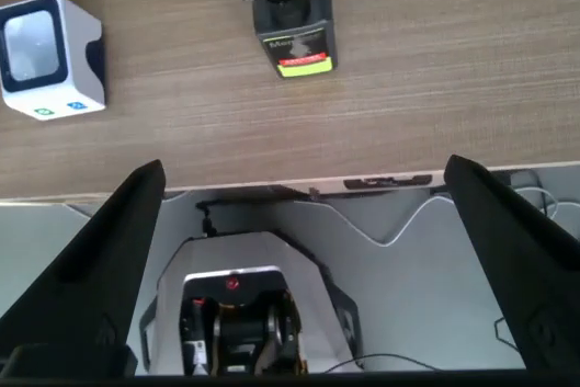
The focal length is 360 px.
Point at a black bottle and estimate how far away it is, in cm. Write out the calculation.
Position in the image: (296, 31)
Edges: (257, 36), (333, 29)
Span in the image = √((333 − 257)² + (36 − 29)²) = 76 px
Actual span ≈ 6.5 cm
Depth = focal length × actual span ÷ span in the image = 360 × 6.5 ÷ 76 = 30.8 cm
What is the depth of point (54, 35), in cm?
37.7
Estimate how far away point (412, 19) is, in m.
0.374
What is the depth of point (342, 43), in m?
0.385
